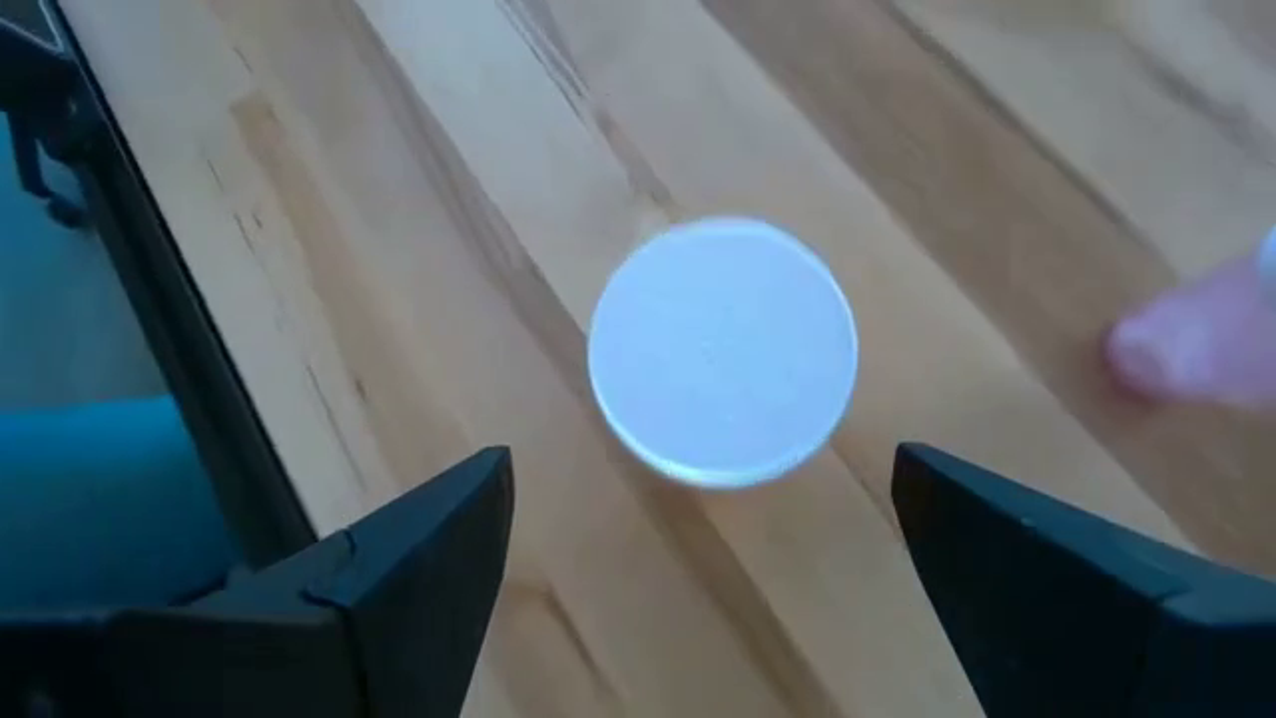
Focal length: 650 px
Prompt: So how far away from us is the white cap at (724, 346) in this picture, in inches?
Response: ~4.2 inches

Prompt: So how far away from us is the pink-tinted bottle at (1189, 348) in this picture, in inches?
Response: ~5.7 inches

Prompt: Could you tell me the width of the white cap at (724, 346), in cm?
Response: ~4.4 centimetres

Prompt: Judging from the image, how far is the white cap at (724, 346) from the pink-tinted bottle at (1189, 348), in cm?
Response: ~11.7 centimetres

